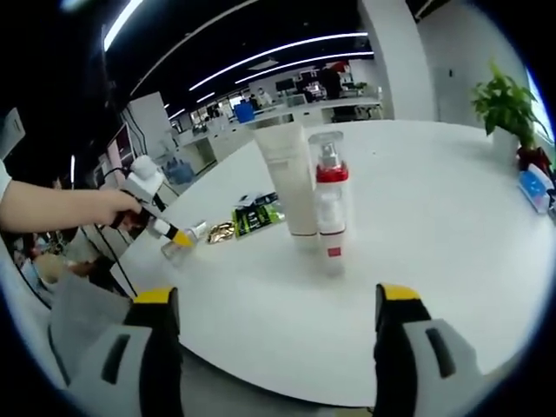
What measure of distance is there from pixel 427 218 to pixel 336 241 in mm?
207

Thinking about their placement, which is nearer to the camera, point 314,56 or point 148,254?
point 148,254

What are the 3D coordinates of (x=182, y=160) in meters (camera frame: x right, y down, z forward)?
(-1.965, -0.992, 3.375)

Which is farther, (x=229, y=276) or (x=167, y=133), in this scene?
(x=167, y=133)

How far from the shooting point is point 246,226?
14.54 inches

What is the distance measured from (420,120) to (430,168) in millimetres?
2460

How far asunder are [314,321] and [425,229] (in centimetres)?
22.4

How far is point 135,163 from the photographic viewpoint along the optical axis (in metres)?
0.244

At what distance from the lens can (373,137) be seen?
62.2 centimetres

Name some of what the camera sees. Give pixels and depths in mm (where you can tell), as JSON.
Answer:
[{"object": "tall white tube", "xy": [287, 178], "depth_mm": 214}, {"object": "small clear bottle", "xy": [177, 250]}, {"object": "potted plant", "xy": [508, 109]}, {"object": "red collar", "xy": [332, 174], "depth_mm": 187}]

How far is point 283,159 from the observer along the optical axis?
0.202 metres

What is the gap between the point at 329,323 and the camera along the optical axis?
0.558 ft

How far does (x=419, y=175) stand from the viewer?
1.105ft

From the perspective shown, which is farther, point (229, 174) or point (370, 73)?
point (370, 73)

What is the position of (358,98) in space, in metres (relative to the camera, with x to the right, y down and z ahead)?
(1.444, -1.931, 2.575)

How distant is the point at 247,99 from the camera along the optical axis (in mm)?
4859

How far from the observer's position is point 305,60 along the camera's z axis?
4087 millimetres

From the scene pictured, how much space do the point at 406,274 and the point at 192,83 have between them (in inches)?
232.08
